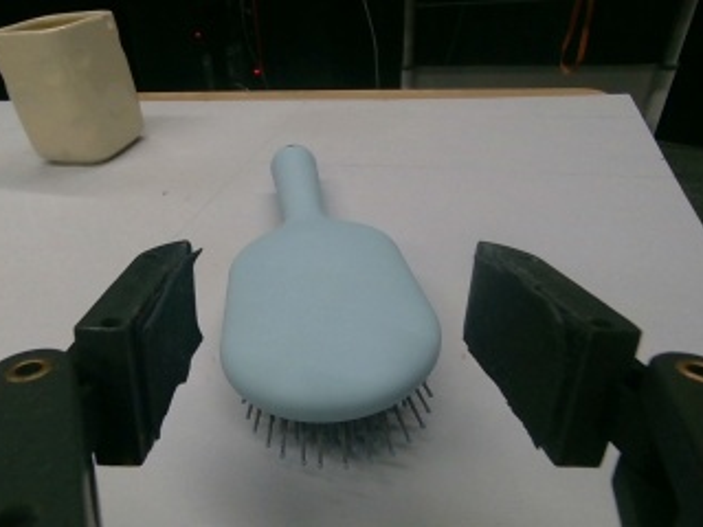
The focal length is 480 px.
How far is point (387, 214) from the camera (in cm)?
28.4
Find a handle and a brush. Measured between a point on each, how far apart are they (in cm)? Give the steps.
Handle: at (295, 176), depth: about 26.8 cm
Brush: at (330, 323), depth: about 15.2 cm
Difference in the image plane: about 6.9 cm
Depth difference = 26.8 - 15.2 = 11.6 cm
Total distance = sqrt(difference in the image plane^2 + depth difference^2) = sqrt(6.9^2 + 11.6^2) = 13.5 cm
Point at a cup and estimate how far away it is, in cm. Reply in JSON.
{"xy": [56, 51], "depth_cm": 34.6}
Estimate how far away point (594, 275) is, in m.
0.22
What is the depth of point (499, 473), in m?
0.15
